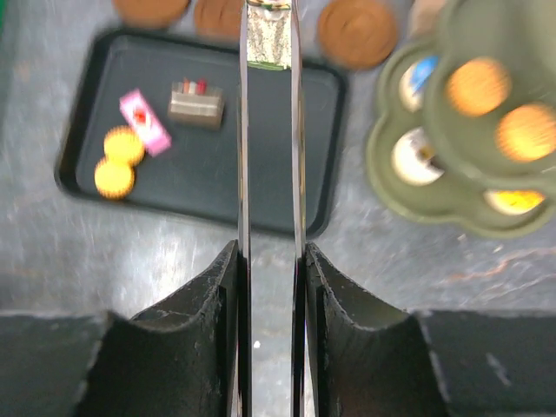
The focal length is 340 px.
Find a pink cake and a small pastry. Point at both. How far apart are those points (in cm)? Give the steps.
Pink cake: at (135, 110), depth ≈ 41.1 cm
Small pastry: at (115, 177), depth ≈ 42.5 cm
Difference in the image plane ≈ 8.6 cm
Depth difference = 42.5 - 41.1 = 1.4 cm
Total distance = √(difference in the image plane² + depth difference²) = √(8.6² + 1.4²) = 8.7 cm
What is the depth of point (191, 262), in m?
0.42
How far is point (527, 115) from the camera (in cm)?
29.2
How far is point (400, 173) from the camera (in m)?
0.43
